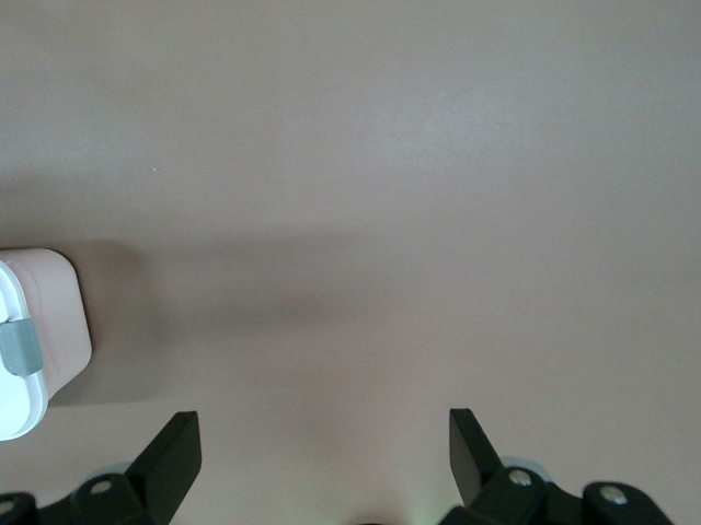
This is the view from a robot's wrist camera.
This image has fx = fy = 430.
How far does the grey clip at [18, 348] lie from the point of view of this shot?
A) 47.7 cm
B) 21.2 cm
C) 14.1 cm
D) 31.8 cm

A

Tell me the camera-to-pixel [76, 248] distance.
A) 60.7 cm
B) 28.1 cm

A

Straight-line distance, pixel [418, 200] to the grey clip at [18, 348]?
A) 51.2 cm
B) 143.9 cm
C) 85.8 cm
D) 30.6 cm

A

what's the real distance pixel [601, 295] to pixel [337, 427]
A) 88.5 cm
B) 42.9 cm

B

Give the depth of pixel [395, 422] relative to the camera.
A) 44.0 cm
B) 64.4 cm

B

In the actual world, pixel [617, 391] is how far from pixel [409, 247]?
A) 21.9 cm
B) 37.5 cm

B

